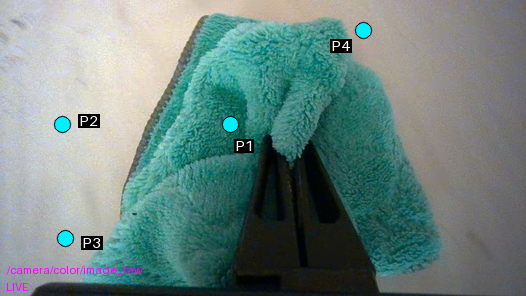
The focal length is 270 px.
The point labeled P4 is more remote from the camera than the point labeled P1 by 7.0cm.
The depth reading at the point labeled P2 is 19.3cm.
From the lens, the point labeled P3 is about 17.5cm away.
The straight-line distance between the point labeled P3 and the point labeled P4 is 25.8cm.
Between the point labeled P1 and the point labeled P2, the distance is 14.4cm.
